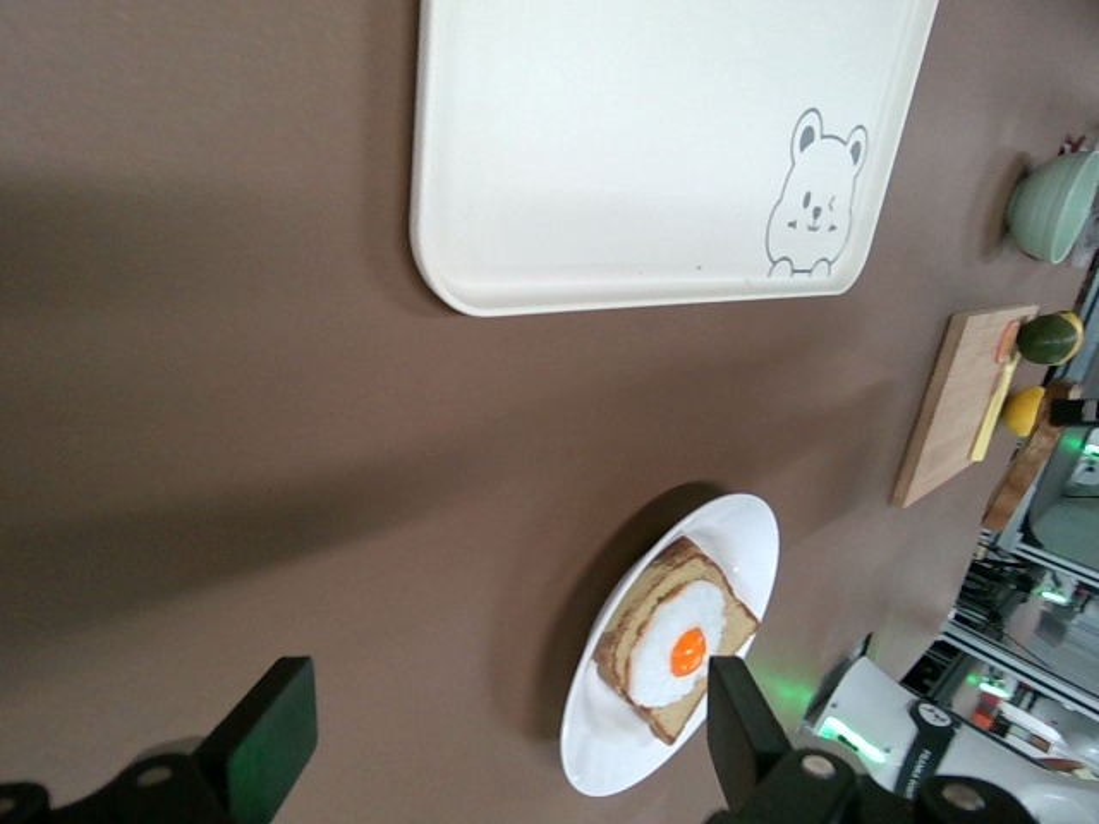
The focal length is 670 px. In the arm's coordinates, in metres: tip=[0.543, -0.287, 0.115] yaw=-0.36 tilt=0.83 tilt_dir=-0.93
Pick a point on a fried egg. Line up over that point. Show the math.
Fried egg: at (680, 636)
Where the gripper would land: (304, 480)
Offset right in the picture ≈ 0.201 m
Offset up in the picture ≈ -0.201 m
Picture right, in the arm's axes = (cos(yaw), sin(yaw)) = (cos(-0.36), sin(-0.36)) = (0.936, -0.352)
Picture up, in the arm's axes = (-sin(yaw), cos(yaw)) = (0.352, 0.936)
Move = offset right × picture right + offset up × picture up = 0.201 × (0.936, -0.352) + (-0.201) × (0.352, 0.936) = (0.117, -0.259) m
New position = tip + move = (0.543, -0.287) + (0.117, -0.259) = (0.660, -0.546) m
Distance to move = √(0.117² + (-0.259)²) = 0.284 m
Lined up before the move (within 0.02 m)? 0.284 ≥ 0.02, so no
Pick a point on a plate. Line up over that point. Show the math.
Plate: at (612, 751)
Where the gripper would land: (304, 480)
Offset right in the picture ≈ 0.151 m
Offset up in the picture ≈ -0.285 m
Picture right, in the arm's axes = (cos(yaw), sin(yaw)) = (cos(-0.36), sin(-0.36)) = (0.936, -0.352)
Picture up, in the arm's axes = (-sin(yaw), cos(yaw)) = (0.352, 0.936)
Move = offset right × picture right + offset up × picture up = 0.151 × (0.936, -0.352) + (-0.285) × (0.352, 0.936) = (0.041, -0.320) m
New position = tip + move = (0.543, -0.287) + (0.041, -0.320) = (0.584, -0.607) m
Distance to move = √(0.041² + (-0.320)²) = 0.323 m
Lined up before the move (within 0.02 m)? 0.323 ≥ 0.02, so no
